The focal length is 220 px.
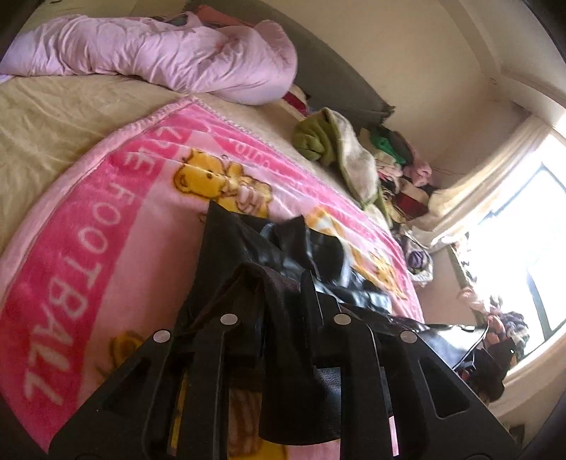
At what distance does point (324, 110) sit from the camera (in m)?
0.866

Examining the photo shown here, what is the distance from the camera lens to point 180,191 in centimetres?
31.7

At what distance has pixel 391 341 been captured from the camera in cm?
6.7

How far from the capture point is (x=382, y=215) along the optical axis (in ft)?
3.774

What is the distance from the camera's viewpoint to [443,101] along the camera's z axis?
5.517 feet

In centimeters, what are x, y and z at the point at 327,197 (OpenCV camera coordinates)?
(14.4, -9.4, 69.9)

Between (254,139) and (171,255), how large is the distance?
46.9 cm

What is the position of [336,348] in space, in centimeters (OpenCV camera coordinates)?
(1.9, 4.4, 6.8)

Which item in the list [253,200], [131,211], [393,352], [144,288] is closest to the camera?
[393,352]

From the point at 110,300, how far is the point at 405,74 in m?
2.610

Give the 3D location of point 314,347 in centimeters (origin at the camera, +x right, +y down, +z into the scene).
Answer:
(1.1, 4.3, 6.8)

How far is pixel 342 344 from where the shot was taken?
0.223 feet

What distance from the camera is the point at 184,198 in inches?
12.37

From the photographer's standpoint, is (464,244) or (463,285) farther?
(464,244)

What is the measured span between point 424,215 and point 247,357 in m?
2.248

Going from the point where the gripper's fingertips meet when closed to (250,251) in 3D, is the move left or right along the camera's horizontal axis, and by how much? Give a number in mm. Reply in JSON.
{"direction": "left", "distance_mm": 41}

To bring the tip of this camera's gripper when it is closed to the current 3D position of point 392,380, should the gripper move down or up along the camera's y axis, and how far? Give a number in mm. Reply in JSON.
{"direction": "down", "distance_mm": 19}

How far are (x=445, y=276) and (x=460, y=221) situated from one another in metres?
0.533

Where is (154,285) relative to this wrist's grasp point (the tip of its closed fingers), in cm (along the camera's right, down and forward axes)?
(-14.3, 3.2, 7.7)

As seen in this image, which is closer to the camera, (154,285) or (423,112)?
(154,285)

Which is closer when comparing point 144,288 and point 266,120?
point 144,288

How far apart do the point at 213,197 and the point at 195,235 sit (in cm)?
9.3

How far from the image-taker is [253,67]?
2.041 feet

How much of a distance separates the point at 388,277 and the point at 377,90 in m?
1.995

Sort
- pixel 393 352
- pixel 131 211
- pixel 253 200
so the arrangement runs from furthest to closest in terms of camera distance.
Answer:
pixel 253 200
pixel 131 211
pixel 393 352

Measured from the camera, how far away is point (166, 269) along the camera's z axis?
22.8 cm

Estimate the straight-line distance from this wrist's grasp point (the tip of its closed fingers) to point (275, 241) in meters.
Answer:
0.233
